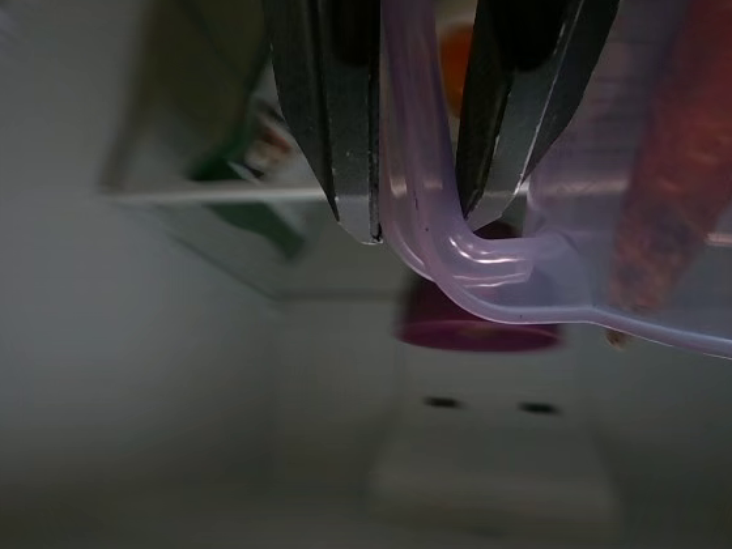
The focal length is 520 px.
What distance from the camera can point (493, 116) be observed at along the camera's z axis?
7.4cm

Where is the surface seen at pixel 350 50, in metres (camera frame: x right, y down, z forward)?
(-0.002, -0.028, 0.064)

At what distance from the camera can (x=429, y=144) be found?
0.09 m

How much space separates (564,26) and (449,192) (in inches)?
1.33

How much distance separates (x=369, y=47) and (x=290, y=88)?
1.2 cm

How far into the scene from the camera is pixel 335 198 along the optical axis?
84 mm

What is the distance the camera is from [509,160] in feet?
0.26

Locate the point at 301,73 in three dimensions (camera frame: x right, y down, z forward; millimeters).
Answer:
(-8, -26, 67)

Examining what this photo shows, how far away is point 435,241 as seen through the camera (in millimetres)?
96

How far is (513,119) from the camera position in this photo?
0.240ft

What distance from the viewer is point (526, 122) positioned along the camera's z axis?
0.07m

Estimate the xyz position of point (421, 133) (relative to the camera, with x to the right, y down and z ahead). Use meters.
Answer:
(0.009, -0.024, 0.088)

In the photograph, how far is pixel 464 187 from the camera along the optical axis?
0.09m

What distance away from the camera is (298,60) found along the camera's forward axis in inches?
2.58
